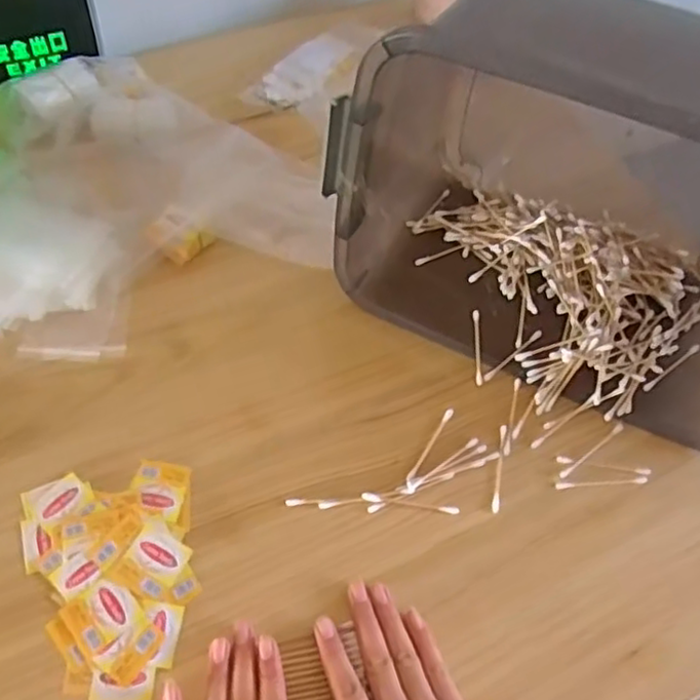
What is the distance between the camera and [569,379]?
56.1 cm

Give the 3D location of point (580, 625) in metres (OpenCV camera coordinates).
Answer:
(0.159, 0.190, 0.476)

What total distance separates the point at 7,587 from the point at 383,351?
12.64 inches

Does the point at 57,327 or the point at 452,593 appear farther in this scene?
the point at 57,327

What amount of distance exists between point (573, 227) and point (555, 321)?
0.10 m

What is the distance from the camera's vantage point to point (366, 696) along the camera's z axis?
43.0 centimetres

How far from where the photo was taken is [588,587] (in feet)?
1.61

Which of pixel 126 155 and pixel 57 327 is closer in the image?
pixel 57 327

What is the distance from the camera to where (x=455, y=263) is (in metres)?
0.62

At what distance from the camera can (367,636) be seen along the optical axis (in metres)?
0.45

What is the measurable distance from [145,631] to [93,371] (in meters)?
0.20

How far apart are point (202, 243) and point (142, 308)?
81 mm

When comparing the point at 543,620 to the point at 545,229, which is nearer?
the point at 543,620

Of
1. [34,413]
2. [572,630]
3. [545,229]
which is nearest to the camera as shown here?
[572,630]

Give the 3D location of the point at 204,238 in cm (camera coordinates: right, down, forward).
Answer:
(-12.8, -9.8, 61.0)

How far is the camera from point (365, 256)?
1.997 ft

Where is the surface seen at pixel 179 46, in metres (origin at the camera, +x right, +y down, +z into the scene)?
(-0.191, -0.339, 0.772)

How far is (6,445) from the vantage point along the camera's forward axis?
0.52 m

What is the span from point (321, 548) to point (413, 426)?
0.389ft

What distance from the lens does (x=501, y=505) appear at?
51.8 cm

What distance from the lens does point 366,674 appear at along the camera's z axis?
0.44 metres

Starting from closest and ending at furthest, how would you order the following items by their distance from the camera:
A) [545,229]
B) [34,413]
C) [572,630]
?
[572,630] < [34,413] < [545,229]

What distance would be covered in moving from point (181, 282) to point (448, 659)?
1.176 feet
